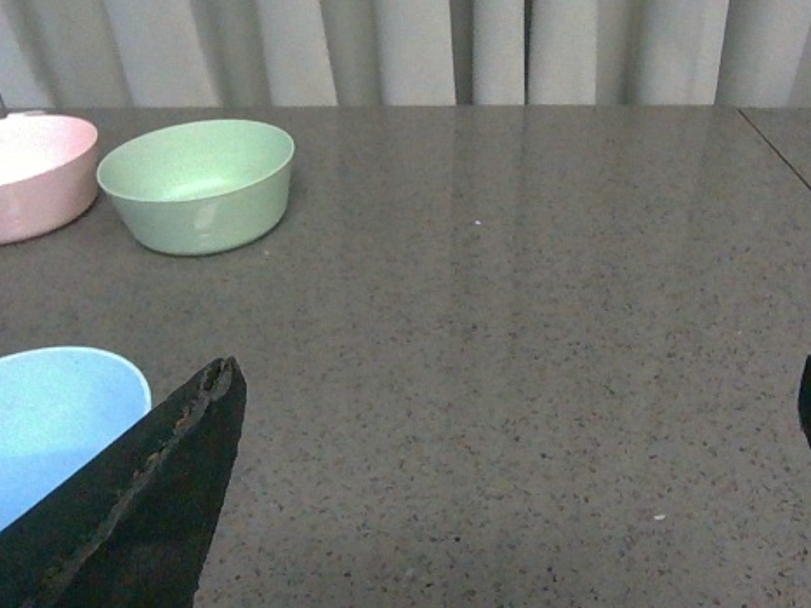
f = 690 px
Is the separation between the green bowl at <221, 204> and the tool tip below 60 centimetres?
yes
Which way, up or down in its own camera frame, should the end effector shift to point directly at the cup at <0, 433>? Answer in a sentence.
It has to go down to point at the cup at <0, 433>.
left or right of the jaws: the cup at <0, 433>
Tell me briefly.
Should be left.
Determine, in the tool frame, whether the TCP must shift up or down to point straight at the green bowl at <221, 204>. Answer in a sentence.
To aim directly at the green bowl at <221, 204>, the end effector must shift, in its own frame, down.
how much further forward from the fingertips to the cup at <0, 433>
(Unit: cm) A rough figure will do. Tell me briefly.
8 centimetres along the approach axis.
